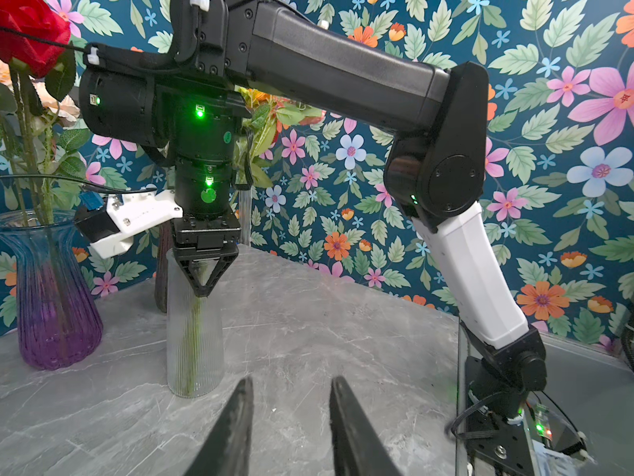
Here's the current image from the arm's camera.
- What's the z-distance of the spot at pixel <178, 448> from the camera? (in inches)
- 12.3 inches
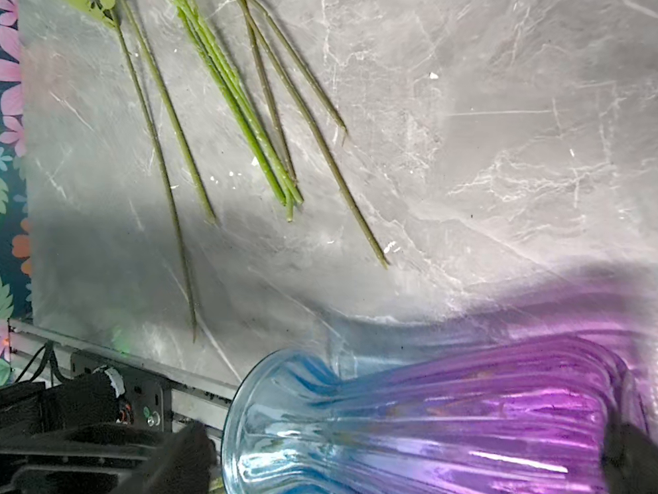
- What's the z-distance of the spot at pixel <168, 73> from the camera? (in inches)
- 18.3 inches
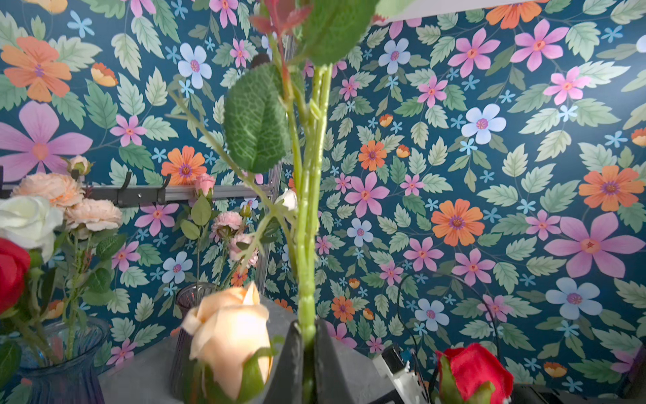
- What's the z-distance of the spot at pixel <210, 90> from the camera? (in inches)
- 23.7 inches
